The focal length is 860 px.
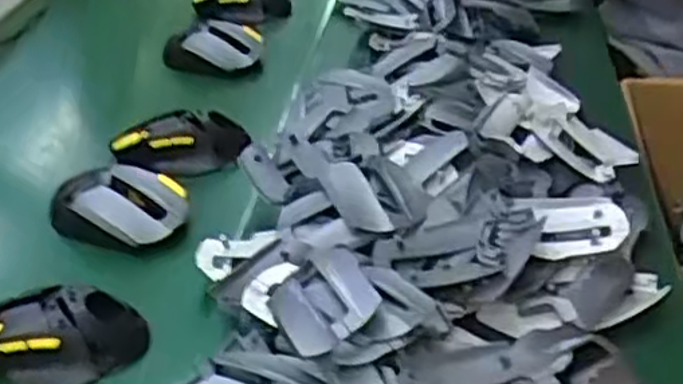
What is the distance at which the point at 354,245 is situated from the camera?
0.562m

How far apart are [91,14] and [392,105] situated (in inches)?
29.36

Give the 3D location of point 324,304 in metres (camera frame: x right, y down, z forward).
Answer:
(-0.010, 0.062, 0.473)

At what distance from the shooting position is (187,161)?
702 millimetres

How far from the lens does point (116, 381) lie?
1.659ft

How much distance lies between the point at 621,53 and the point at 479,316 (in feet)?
2.078

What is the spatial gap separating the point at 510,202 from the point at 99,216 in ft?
0.927

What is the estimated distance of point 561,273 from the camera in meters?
0.544

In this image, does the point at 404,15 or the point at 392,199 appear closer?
the point at 392,199

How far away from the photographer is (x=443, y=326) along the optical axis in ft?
1.653

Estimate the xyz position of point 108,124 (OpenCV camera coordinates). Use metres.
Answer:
(-0.387, -0.112, 1.416)

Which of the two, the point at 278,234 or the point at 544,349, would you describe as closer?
the point at 544,349

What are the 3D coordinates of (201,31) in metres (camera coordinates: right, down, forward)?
(-0.143, -0.164, 0.875)

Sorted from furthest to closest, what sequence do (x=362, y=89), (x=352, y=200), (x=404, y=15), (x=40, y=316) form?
(x=404, y=15), (x=362, y=89), (x=352, y=200), (x=40, y=316)

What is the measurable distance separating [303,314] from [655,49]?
2.448 feet

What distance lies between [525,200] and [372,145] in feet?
0.395

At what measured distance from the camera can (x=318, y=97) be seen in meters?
0.727

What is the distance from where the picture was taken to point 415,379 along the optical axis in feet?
1.454

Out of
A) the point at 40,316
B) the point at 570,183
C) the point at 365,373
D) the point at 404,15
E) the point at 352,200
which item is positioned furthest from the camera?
the point at 404,15

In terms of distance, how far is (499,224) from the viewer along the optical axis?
1.803 ft

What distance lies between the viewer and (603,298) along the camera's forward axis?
1.732 feet

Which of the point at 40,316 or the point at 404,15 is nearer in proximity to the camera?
the point at 40,316

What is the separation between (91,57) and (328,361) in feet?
3.333
